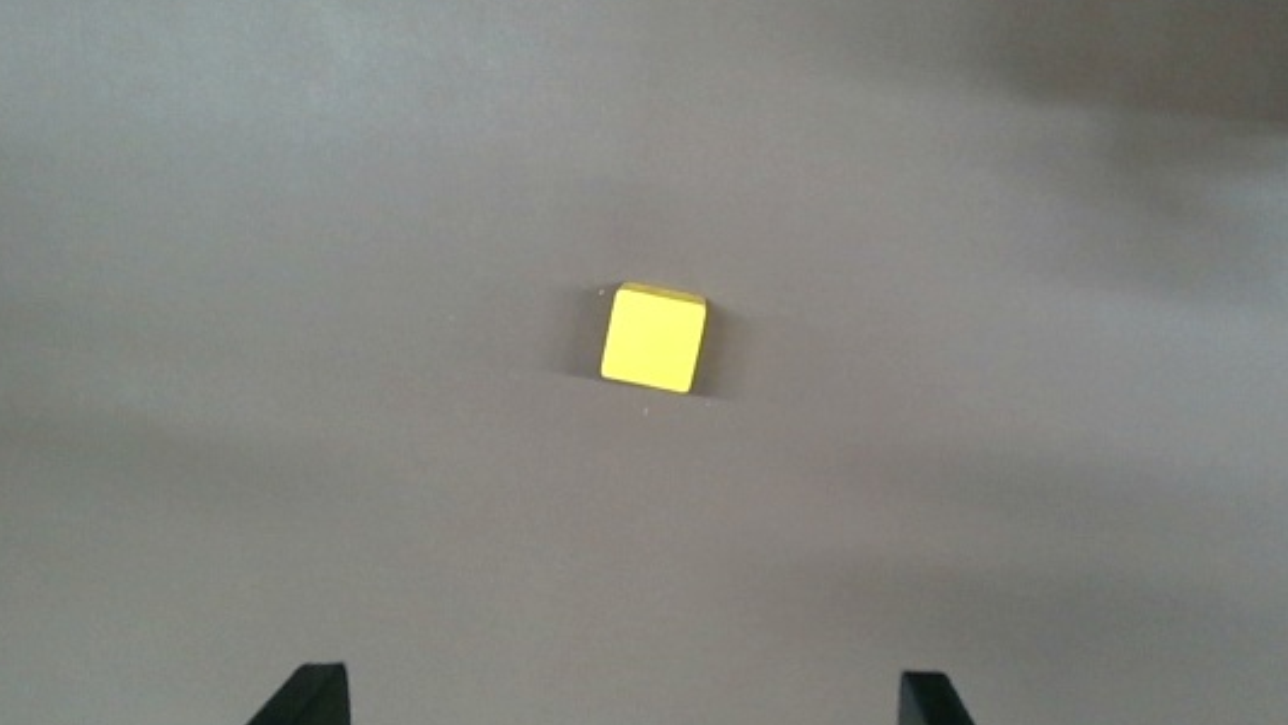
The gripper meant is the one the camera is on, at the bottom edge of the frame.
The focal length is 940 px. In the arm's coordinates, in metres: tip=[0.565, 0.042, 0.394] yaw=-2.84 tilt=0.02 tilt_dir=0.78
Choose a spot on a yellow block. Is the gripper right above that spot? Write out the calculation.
Yellow block: pixel (653, 339)
Where the gripper would land: (679, 383)
Gap right in the image ≈ -0.013 m
Gap up in the image ≈ 0.025 m
Image right, in the arm's axes = (cos(yaw), sin(yaw)) = (cos(-2.84), sin(-2.84)) = (-0.955, -0.297)
Image up, in the arm's axes = (-sin(yaw), cos(yaw)) = (0.297, -0.955)
Move = gap right · image right + gap up · image up = -0.013 · (-0.955, -0.297) + 0.025 · (0.297, -0.955) = (0.020, -0.020) m
New position = tip + move = (0.565, 0.042) + (0.020, -0.020) = (0.585, 0.022) m
Distance to move = √(0.020² + (-0.020)²) = 0.028 m
Lined up (within 0.02 m)? 0.028 ≥ 0.02, so no
